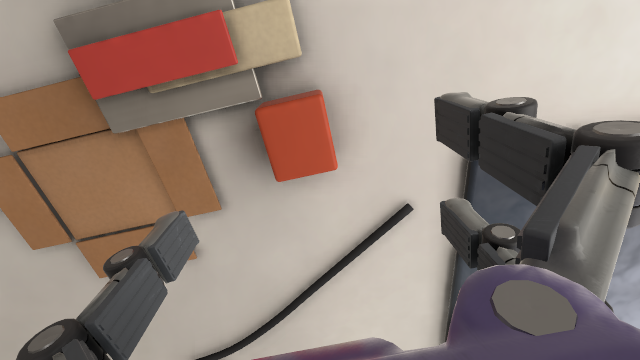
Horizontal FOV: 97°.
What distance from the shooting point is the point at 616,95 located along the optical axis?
282 millimetres

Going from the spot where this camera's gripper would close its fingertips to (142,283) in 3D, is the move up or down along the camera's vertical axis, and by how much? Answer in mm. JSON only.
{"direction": "down", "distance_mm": 29}

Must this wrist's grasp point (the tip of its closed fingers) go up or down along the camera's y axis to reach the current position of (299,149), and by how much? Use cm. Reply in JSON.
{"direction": "up", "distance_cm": 3.7}

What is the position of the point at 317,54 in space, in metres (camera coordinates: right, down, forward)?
(-0.002, -0.115, 0.262)

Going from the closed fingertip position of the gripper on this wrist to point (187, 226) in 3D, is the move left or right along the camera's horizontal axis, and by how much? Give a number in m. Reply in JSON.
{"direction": "left", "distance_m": 0.063}

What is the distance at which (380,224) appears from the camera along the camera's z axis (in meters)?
0.336

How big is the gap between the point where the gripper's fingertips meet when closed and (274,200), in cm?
18.1

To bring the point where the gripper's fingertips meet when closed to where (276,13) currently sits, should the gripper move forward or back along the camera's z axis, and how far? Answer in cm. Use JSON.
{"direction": "forward", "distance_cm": 8.4}

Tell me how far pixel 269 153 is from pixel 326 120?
5.8cm

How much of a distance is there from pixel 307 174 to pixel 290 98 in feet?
0.228

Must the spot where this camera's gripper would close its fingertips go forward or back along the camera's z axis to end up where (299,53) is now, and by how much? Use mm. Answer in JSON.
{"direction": "forward", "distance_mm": 97}

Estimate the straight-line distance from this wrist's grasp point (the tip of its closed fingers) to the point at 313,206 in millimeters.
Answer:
180

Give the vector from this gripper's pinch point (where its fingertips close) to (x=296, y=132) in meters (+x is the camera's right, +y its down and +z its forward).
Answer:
(-0.016, -0.051, 0.101)

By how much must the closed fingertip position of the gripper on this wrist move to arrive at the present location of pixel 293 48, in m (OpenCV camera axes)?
(-0.018, -0.121, 0.094)

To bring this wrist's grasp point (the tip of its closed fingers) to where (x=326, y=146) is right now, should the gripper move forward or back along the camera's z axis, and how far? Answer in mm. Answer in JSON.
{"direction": "forward", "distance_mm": 107}

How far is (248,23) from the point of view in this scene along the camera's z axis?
233mm

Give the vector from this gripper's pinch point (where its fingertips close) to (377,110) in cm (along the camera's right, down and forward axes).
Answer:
(6.1, -7.9, 13.6)

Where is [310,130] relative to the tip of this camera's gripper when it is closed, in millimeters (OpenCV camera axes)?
(-4, -53, 101)

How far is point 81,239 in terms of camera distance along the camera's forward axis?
336mm

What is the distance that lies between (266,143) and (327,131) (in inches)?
2.14
